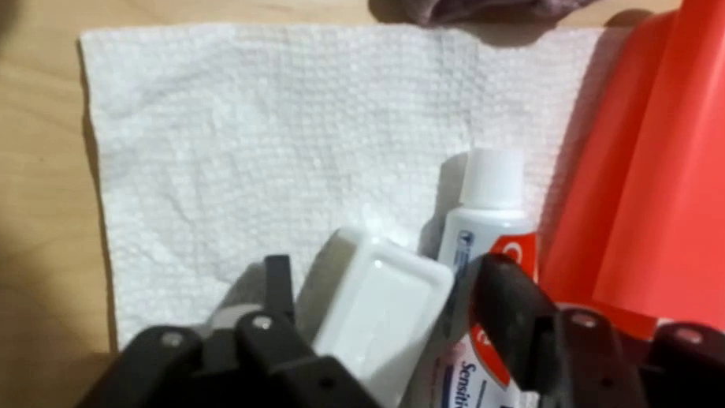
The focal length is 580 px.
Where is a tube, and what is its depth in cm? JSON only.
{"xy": [469, 387], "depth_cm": 16.8}
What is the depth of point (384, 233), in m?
0.173
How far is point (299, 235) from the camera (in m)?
0.168
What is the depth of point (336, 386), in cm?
9.5
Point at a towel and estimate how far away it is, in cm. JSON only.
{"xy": [267, 130], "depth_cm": 16.4}
